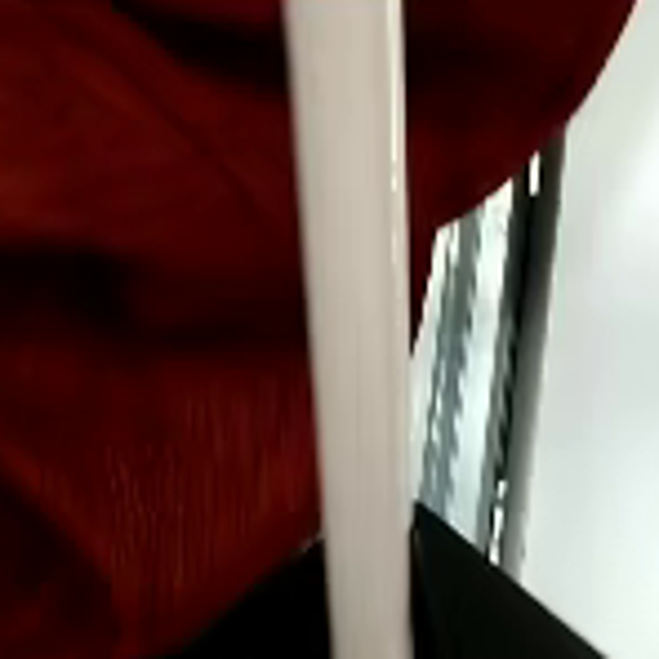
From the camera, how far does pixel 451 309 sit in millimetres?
289

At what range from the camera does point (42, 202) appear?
0.706ft

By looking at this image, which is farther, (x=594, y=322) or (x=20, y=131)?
(x=594, y=322)

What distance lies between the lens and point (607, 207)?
0.989 feet

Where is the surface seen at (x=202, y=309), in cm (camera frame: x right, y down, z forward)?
(-2.7, -0.4, 22.6)

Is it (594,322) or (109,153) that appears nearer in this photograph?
(109,153)

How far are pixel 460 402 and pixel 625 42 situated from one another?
115mm

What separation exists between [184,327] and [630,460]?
0.14m

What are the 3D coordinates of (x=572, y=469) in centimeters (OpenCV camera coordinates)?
(6.7, 3.9, 29.2)

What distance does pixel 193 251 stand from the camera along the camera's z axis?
0.708ft

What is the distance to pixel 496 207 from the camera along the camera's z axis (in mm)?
295

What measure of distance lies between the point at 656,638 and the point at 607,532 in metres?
0.03

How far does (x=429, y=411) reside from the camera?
0.937 feet

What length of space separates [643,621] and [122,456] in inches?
6.13

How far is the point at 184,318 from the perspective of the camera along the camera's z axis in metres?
0.23

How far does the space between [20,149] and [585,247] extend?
0.16 m

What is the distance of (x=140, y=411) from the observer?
0.754ft

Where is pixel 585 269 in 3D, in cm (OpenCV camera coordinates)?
(7.2, -1.7, 29.8)

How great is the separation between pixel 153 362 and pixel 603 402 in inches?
5.19

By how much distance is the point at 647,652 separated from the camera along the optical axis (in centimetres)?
29.1
